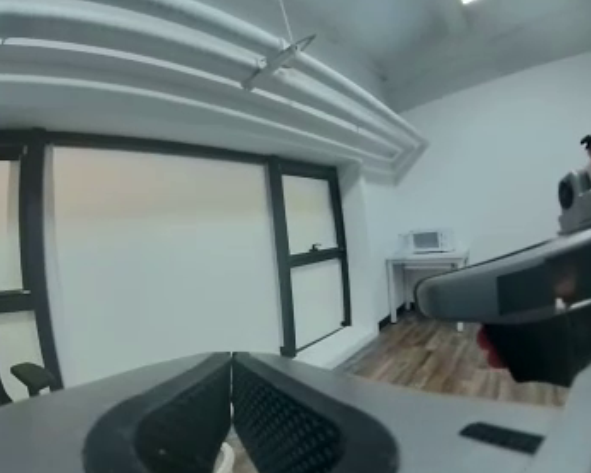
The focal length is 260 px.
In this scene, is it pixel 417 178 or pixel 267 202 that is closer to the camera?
pixel 267 202

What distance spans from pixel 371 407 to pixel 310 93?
1.778 m

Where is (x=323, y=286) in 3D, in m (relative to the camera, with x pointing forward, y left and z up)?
(2.543, -0.278, -0.478)

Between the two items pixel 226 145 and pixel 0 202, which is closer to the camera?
pixel 0 202

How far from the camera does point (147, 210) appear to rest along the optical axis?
53.98 inches

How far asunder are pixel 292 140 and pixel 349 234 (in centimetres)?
121.7

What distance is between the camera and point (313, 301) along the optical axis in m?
2.417

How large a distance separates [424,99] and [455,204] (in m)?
1.297

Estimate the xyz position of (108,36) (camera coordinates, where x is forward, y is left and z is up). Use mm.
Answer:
(700, 717, 841)

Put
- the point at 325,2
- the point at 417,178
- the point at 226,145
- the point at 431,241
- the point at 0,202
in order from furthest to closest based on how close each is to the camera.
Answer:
the point at 417,178
the point at 431,241
the point at 325,2
the point at 226,145
the point at 0,202

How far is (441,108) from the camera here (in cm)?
284.1

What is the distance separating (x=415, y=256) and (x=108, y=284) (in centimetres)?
277.2

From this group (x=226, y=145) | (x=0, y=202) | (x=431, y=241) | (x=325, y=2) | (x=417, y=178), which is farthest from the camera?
(x=417, y=178)

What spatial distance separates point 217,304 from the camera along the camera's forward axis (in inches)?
66.49

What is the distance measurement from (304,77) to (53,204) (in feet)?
5.569

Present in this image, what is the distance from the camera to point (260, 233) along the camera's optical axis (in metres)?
2.012

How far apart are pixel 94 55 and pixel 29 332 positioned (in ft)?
4.735

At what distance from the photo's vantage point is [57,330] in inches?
37.23

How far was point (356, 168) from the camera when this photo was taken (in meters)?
2.621

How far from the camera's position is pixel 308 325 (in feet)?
7.707

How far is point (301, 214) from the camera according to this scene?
7.812 ft

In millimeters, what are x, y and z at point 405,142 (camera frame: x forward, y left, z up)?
(2854, -1279, 1034)

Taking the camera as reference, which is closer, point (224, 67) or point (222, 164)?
point (224, 67)
